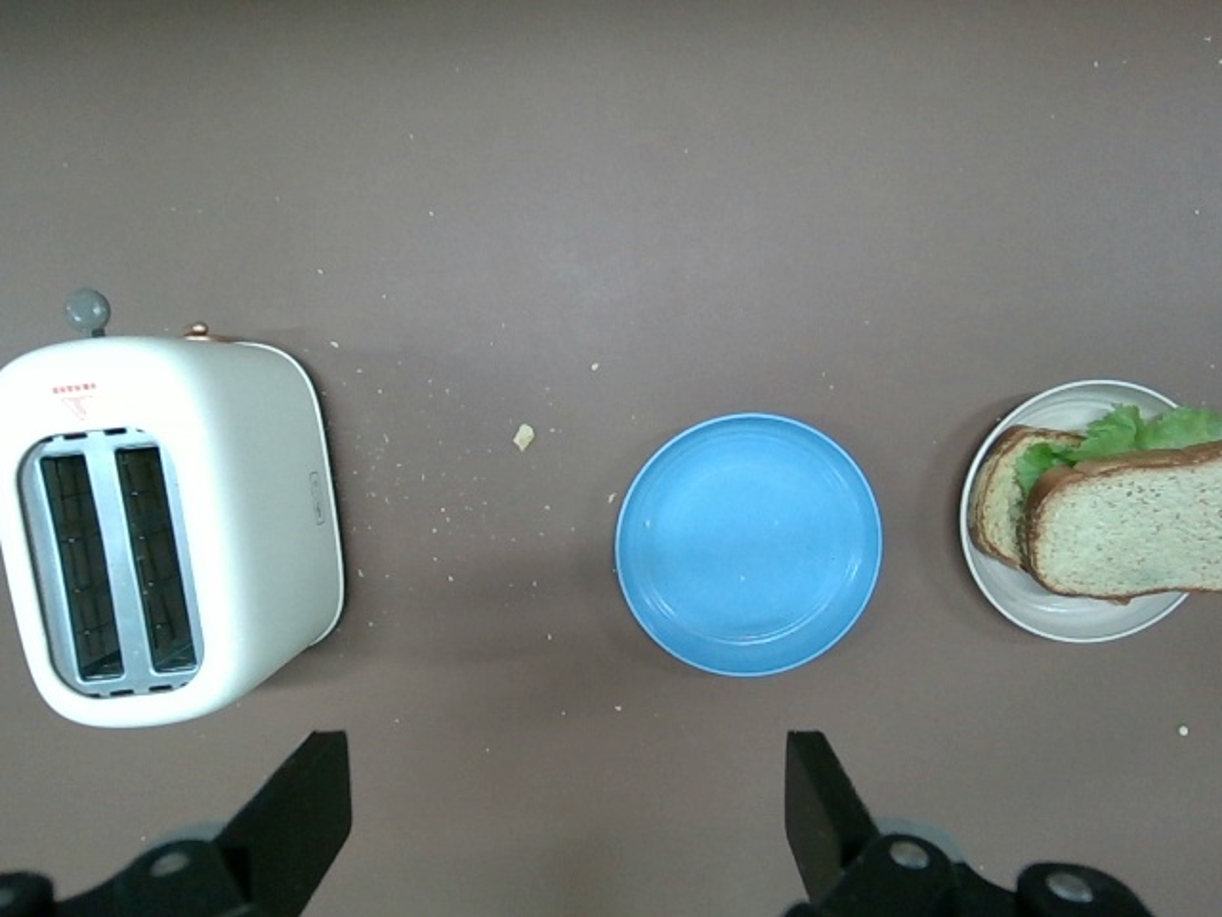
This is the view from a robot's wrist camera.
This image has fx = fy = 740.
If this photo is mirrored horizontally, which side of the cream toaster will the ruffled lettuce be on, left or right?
left
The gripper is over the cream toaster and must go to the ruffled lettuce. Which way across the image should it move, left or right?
right
